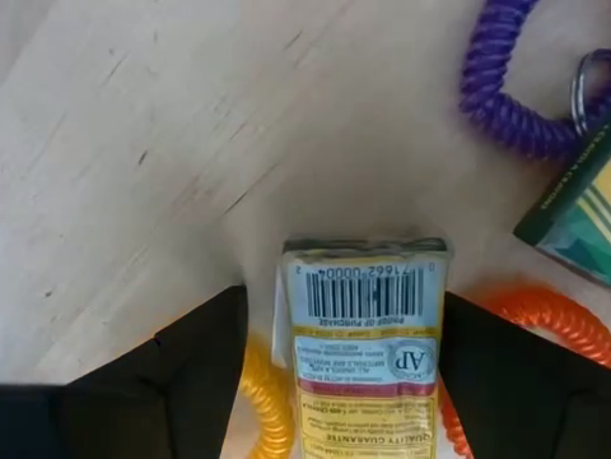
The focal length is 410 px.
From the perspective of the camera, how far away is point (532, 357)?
6.9cm

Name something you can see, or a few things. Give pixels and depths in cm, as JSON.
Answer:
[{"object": "purple coil", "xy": [547, 77], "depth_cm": 8.1}, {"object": "orange coil", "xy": [560, 320], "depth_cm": 9.5}, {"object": "yellow crayon box", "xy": [363, 344], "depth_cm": 8.7}, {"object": "yellow coil", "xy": [261, 408], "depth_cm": 10.4}]

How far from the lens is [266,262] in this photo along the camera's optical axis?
93 mm

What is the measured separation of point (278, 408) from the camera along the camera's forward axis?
0.344 feet

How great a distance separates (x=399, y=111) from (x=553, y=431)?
61mm

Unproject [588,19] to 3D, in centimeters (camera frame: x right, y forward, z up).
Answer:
(5.3, 7.8, 3.9)

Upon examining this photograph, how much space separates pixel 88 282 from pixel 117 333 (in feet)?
0.048

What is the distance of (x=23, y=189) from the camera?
8.6 cm

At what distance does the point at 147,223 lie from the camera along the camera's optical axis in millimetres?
90

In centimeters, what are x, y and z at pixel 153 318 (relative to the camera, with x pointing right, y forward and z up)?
(-3.6, 9.7, -2.1)

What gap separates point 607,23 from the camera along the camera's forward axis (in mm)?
78

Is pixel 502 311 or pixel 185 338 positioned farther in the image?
pixel 502 311

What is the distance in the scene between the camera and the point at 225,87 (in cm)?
8.1

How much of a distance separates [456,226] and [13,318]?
106 millimetres

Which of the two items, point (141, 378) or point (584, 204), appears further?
point (584, 204)

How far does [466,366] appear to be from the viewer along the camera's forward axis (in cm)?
8.6

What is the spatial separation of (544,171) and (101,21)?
93mm

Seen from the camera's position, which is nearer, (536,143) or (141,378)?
(141,378)
